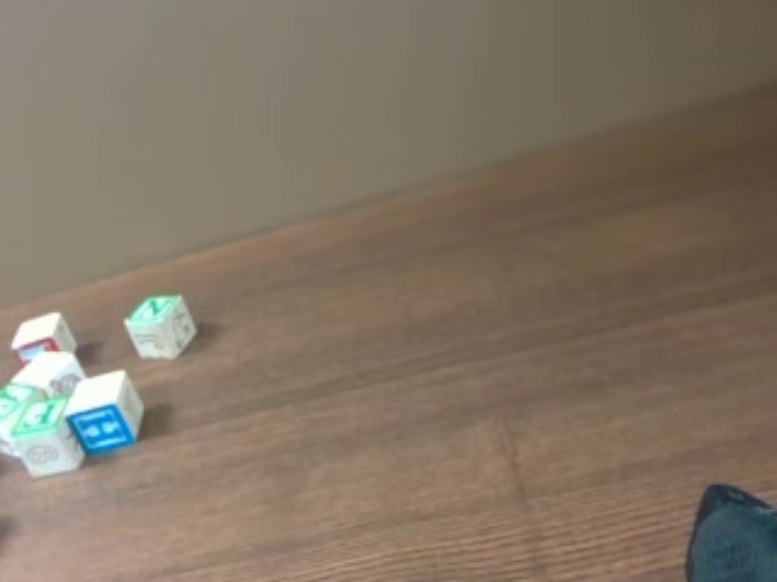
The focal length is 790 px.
viewer distance to the blue-faced cube - 16.9 inches.
the blue-faced cube - width - 1.6 inches.
